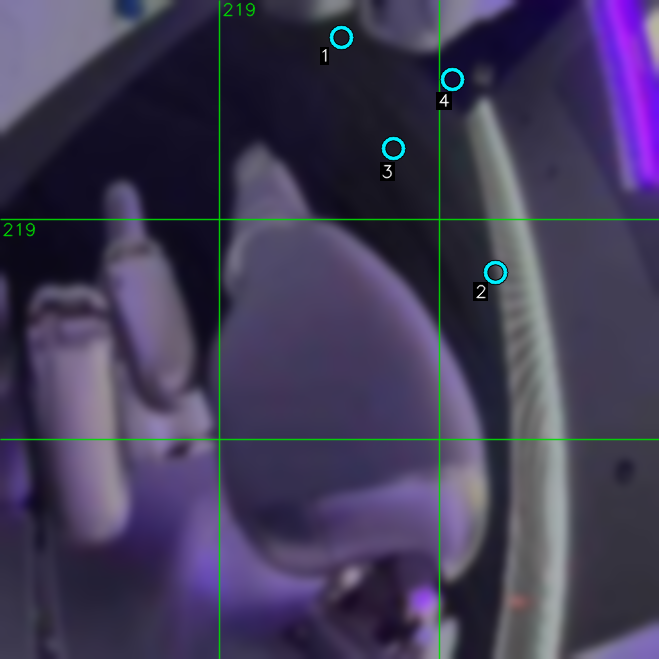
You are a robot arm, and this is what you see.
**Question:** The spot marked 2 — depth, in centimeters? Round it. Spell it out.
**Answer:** one hundred seventy-five centimetres

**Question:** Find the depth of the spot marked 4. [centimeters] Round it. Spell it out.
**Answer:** two hundred twenty-four centimetres

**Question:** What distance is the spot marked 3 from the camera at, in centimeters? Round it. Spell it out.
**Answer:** one hundred thirty-four centimetres

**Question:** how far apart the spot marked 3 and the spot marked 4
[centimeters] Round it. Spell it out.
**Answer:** one hundred forty-one centimetres

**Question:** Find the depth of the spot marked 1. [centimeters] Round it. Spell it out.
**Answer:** one hundred thirty-seven centimetres

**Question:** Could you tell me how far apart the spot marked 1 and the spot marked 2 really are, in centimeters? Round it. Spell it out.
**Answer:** one hundred twenty-two centimetres

